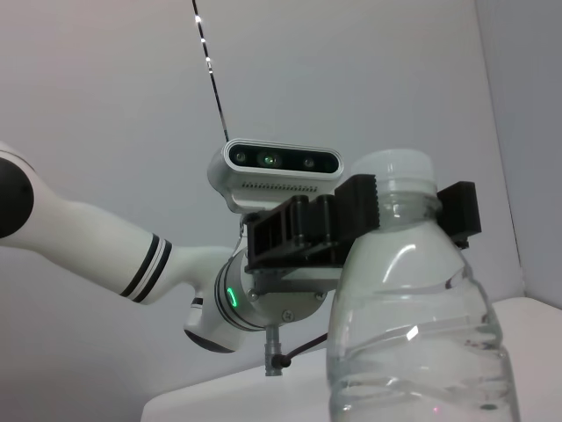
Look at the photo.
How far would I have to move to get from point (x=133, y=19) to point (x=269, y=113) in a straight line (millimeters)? 220 mm
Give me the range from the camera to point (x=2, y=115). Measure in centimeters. 70.2 cm
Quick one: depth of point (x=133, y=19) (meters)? 0.723 m
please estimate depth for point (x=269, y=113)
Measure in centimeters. 76.9 cm
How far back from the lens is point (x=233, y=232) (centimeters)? 77.5 cm
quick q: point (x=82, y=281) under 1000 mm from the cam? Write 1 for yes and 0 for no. 1
